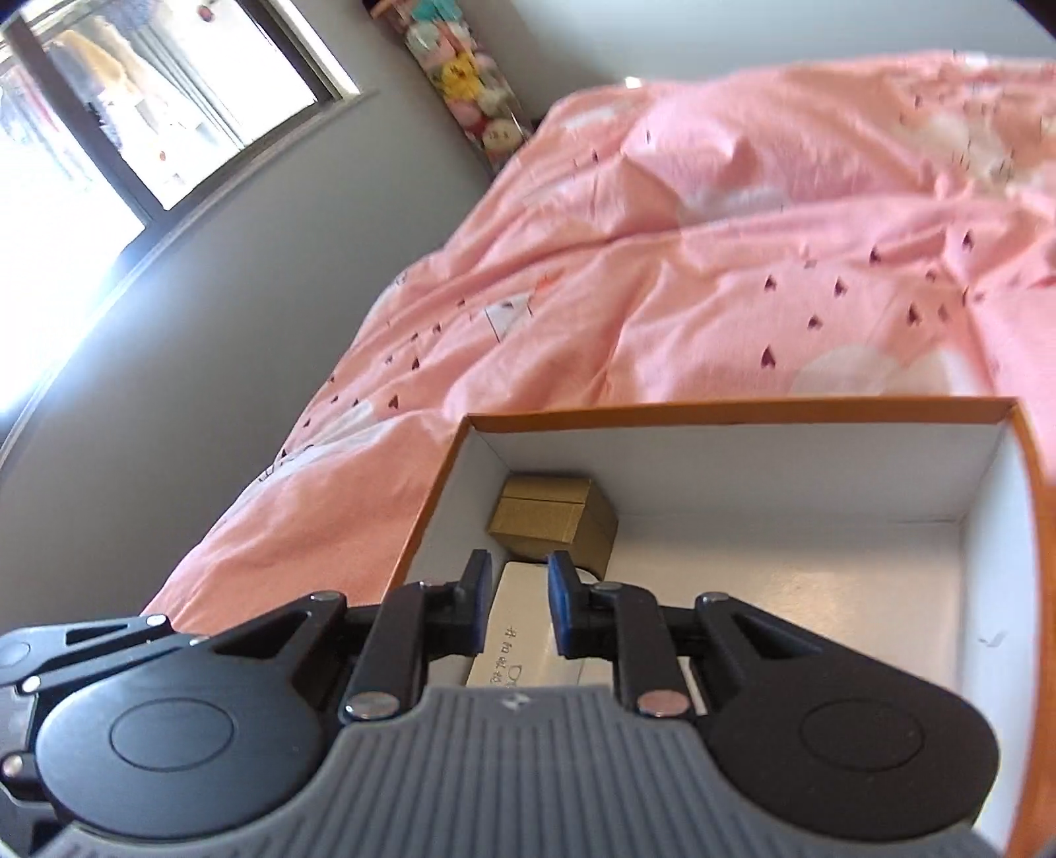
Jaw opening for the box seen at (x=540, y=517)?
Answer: approximately 5.3 cm
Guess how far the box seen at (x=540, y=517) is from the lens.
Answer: approximately 29.3 cm
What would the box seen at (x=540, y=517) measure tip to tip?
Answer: approximately 7.8 cm
